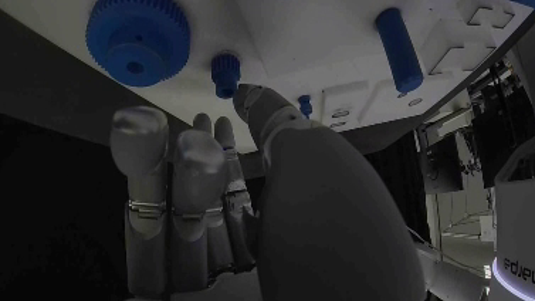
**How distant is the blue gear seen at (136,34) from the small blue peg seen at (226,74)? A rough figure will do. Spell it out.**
six centimetres

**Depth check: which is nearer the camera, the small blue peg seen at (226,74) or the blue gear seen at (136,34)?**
the blue gear

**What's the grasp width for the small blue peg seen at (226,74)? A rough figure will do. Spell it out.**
two centimetres

